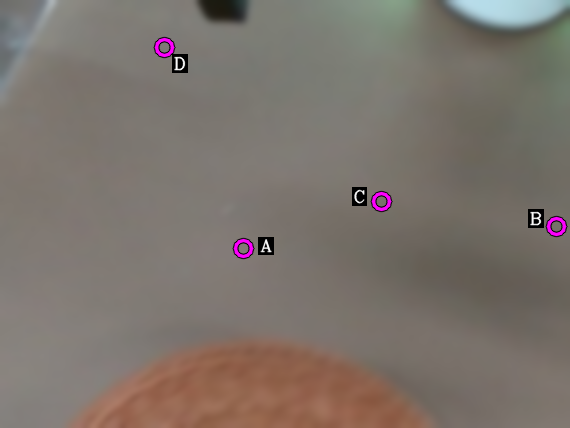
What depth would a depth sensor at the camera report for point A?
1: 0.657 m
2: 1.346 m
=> 1: 0.657 m
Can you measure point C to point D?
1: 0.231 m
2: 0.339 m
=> 1: 0.231 m
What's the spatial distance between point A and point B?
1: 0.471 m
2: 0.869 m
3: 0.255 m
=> 3: 0.255 m
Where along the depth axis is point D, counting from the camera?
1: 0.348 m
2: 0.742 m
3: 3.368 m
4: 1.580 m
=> 2: 0.742 m
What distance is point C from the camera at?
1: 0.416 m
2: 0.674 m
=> 2: 0.674 m
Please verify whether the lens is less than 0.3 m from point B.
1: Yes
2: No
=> 2: No
